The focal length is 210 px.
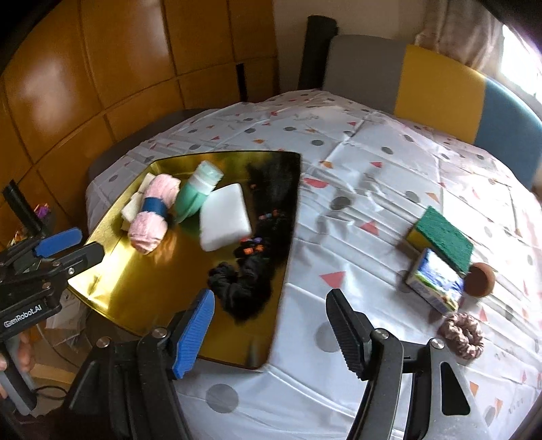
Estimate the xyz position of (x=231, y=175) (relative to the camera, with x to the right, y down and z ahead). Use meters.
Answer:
(-0.064, -0.103, 0.334)

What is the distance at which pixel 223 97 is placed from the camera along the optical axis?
98.4 centimetres

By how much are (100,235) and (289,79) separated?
150.3cm

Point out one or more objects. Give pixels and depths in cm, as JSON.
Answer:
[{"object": "gold tray", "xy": [111, 288], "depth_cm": 22.2}]

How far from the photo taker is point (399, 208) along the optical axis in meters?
0.28

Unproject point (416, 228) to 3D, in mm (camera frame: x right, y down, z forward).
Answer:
(189, -10, 220)

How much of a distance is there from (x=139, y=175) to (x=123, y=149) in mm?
455

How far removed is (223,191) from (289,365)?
22.7 cm

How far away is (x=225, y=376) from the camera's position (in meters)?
0.16

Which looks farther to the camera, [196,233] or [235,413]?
[196,233]

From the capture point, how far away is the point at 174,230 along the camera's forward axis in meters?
0.28

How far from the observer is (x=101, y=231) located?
238mm

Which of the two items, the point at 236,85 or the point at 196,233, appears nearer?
the point at 196,233

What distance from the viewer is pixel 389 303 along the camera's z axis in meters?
0.19

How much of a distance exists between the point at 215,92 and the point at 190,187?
3.323ft

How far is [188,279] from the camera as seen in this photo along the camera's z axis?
0.741ft

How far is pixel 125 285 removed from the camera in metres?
0.22

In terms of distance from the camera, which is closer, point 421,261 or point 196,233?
point 421,261
